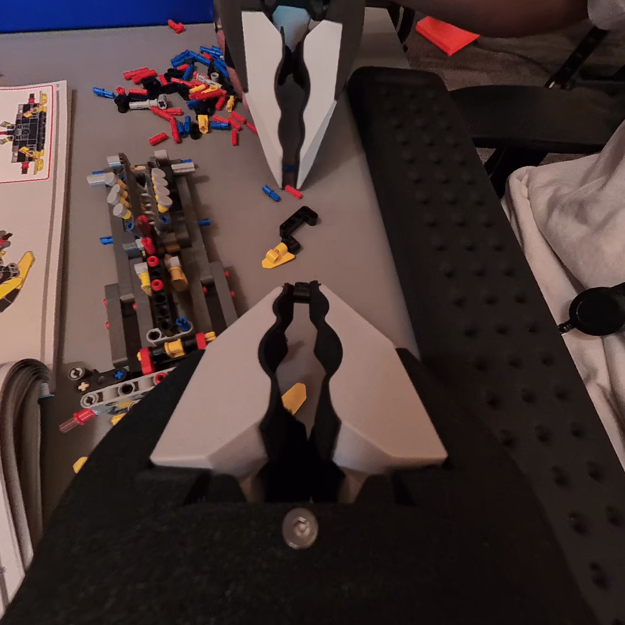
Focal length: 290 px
What's the depth to pixel (x=444, y=229)?
[a] 5.2 in [b] 8.7 in
[b]
Please report the distance between the lens and pixel (x=172, y=452).
[a] 8.2 in [b] 5.5 in [c] 2.5 in [d] 3.7 in
[c]
Pixel (x=168, y=355) is how far from the camera?
[a] 6.0 in [b] 3.8 in [c] 2.4 in
[a]
Quick one: depth of pixel (x=565, y=222)?
[a] 16.3 in [b] 9.7 in [c] 45.6 in [d] 27.3 in
[b]
Compute the depth of pixel (x=526, y=138) in camera coordinates.
[a] 13.6 in [b] 9.4 in
[a]
